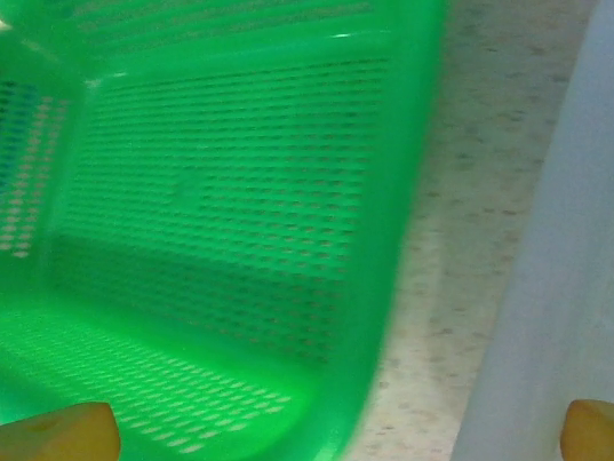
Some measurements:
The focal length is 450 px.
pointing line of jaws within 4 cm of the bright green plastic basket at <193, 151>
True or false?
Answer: False.
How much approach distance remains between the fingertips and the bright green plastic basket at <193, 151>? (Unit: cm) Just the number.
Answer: 23.4
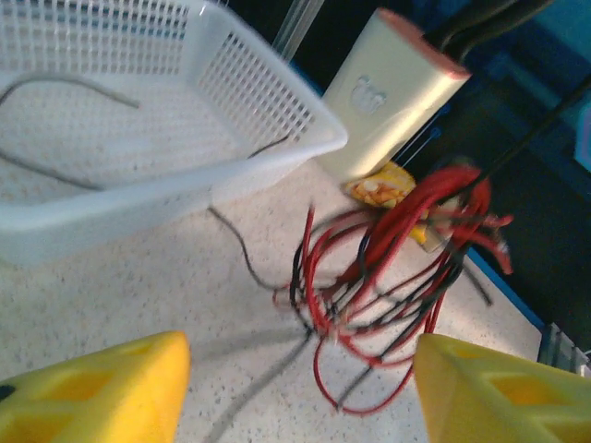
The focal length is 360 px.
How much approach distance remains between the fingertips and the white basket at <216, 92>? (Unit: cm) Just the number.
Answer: 41.7
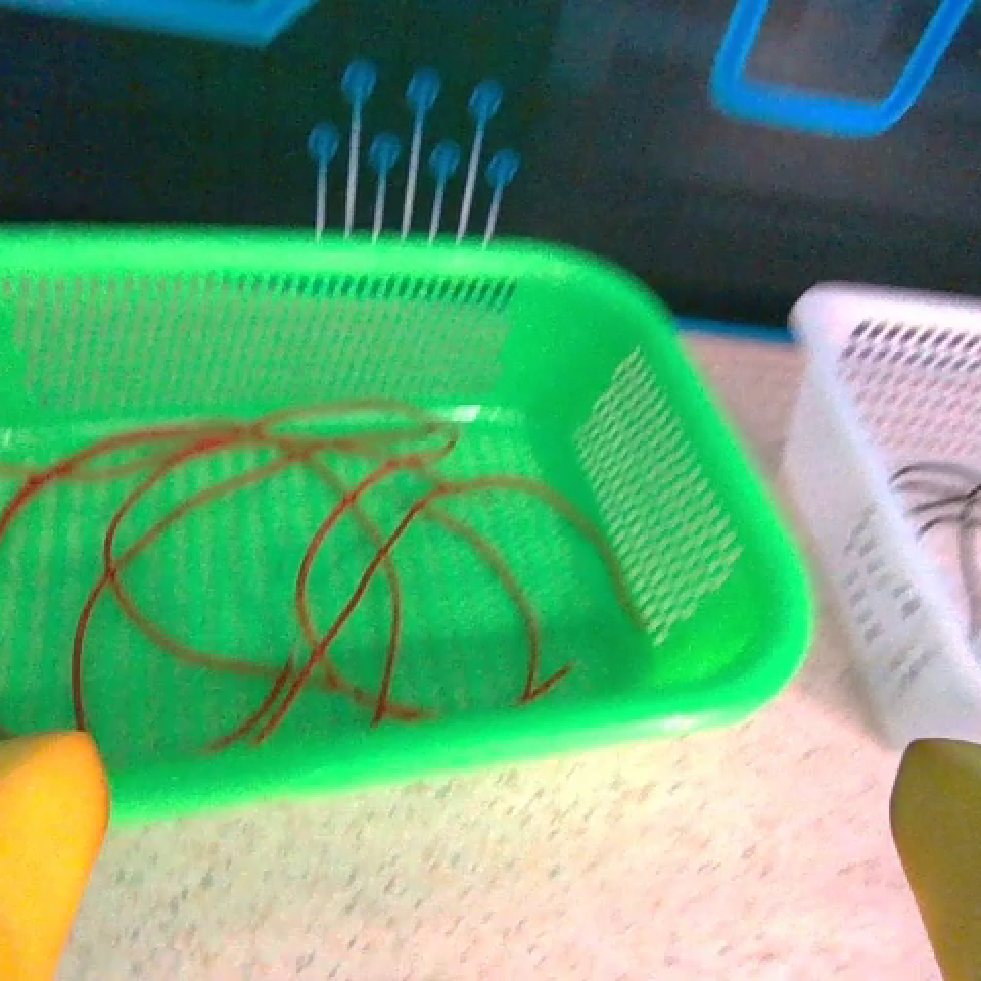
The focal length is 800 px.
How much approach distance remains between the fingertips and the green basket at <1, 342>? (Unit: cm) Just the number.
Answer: 28.1
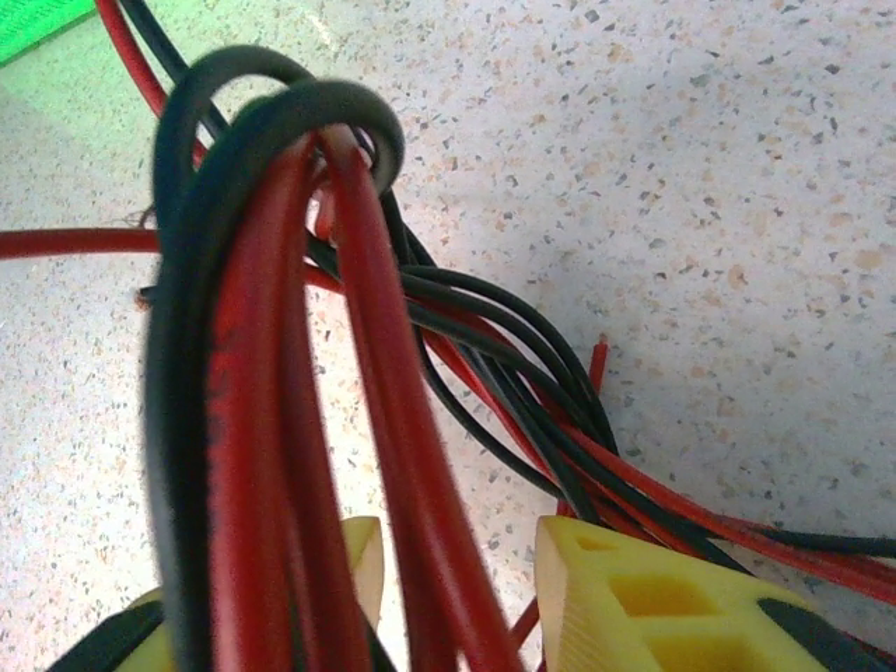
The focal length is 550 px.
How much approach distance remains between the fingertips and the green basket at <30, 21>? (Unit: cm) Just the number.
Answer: 30.7
